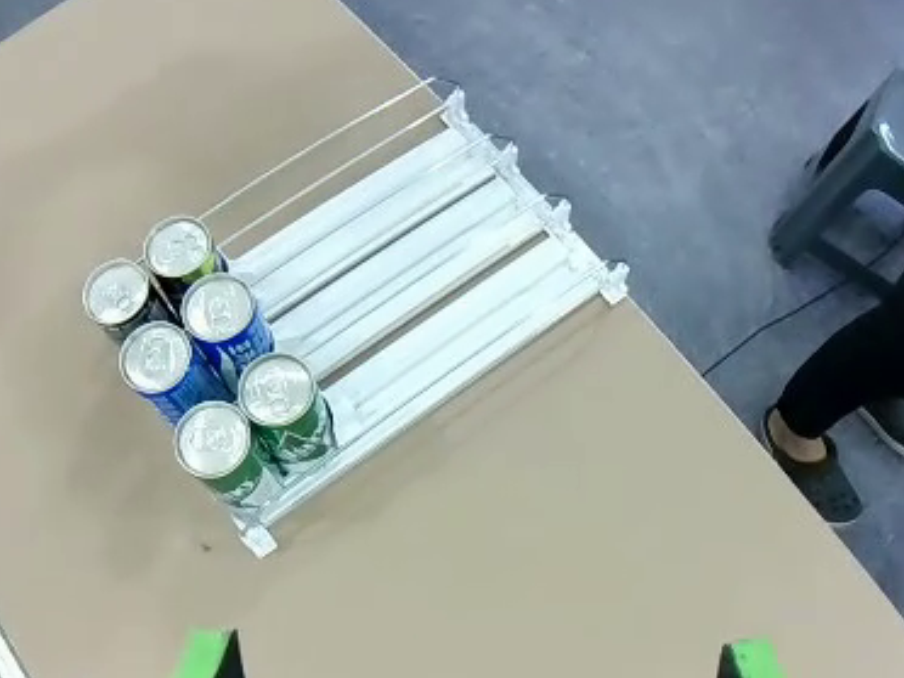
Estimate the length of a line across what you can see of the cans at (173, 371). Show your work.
Actual size ≈ 5.0 cm
Edges: (143, 398), (199, 350)
Size in the image = sqrt((199 - 143)^2 + (398 - 350)^2) = 74 px
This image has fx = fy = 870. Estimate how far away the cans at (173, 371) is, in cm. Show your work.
Depth = focal length * actual size / size in the image = 870 * 5.0 / 74 = 58.8 cm
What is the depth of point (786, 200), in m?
1.81
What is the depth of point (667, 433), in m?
0.71
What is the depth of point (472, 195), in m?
0.76
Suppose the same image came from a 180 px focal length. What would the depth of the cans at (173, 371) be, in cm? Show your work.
Depth = focal length * actual size / size in the image = 180 * 5.0 / 74 = 12.2 cm
